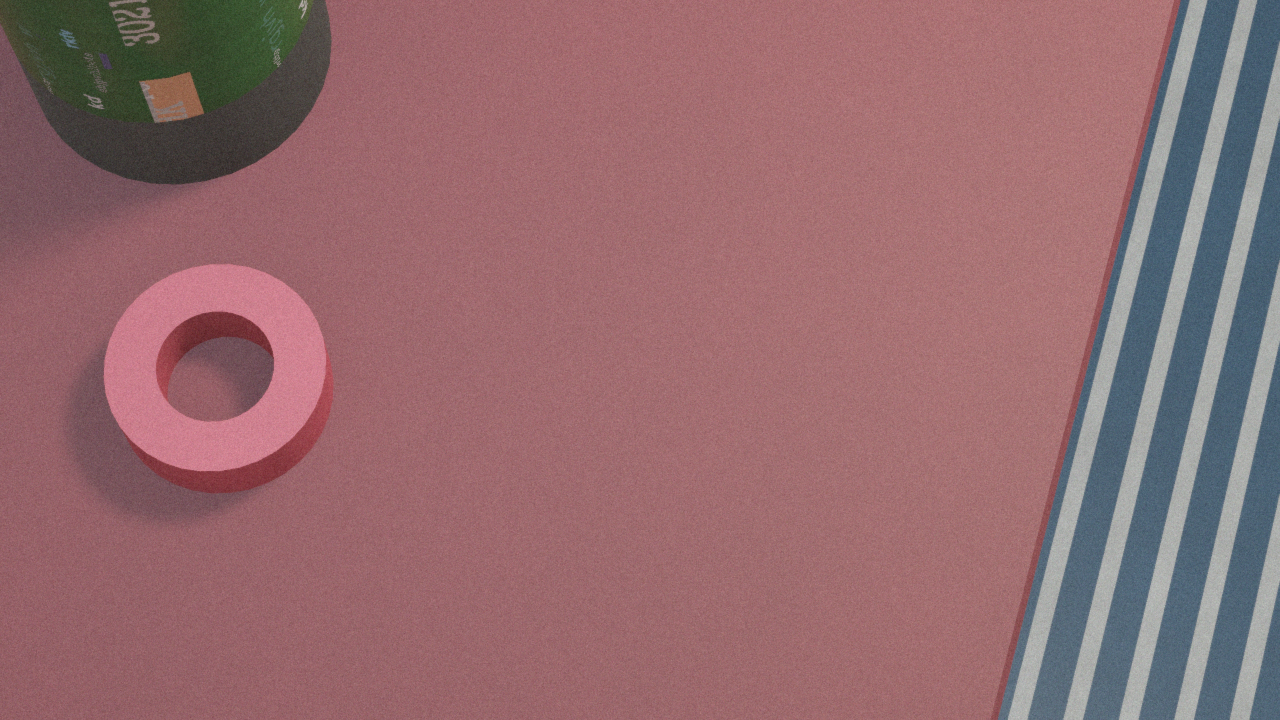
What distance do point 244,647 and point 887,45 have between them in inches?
9.99

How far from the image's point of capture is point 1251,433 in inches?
67.72

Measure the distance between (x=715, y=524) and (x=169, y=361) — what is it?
0.16 m

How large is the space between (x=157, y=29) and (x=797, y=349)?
0.20 m

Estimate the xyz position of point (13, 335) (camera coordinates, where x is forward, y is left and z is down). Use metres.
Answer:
(0.723, 0.175, -0.007)

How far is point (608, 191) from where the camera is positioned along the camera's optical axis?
739mm

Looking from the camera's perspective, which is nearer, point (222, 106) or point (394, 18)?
point (222, 106)

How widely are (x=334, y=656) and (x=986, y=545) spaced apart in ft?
0.58

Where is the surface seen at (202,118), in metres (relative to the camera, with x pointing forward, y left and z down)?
(0.706, 0.119, -0.066)

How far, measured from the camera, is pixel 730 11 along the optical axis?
0.76 m

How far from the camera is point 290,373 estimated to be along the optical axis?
0.70 metres

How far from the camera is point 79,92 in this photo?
0.69 metres

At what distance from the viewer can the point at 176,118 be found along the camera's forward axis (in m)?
0.70

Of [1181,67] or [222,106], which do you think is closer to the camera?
[222,106]

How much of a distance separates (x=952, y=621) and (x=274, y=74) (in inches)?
9.33

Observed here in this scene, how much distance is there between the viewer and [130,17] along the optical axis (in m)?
0.65

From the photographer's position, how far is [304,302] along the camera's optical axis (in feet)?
2.32

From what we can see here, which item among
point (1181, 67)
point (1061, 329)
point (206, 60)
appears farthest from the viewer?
point (1181, 67)

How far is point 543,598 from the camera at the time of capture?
0.70 metres

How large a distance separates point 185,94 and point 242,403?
0.287 ft

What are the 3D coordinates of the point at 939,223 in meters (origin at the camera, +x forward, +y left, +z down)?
(0.736, -0.085, -0.039)

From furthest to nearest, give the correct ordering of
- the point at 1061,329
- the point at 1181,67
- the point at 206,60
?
the point at 1181,67
the point at 1061,329
the point at 206,60
